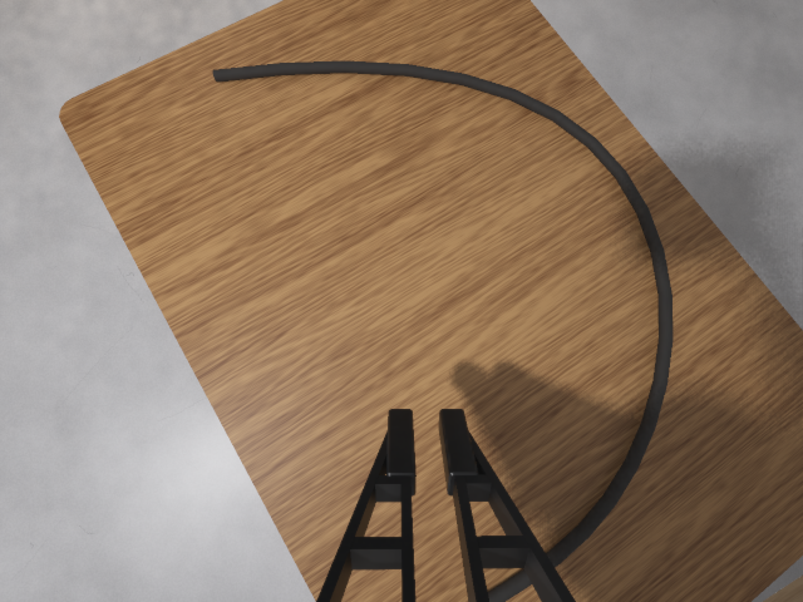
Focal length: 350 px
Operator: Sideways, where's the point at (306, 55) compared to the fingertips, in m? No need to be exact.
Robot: That's 0.06 m to the left.
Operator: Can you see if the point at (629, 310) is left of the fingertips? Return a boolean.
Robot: False
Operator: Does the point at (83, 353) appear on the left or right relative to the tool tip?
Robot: Left!
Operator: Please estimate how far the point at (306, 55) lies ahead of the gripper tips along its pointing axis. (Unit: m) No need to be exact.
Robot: Still 0.16 m.
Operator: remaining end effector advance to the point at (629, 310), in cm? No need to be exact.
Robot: 7 cm in the pointing direction.
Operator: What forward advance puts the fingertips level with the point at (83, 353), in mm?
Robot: Around 53 mm forward.
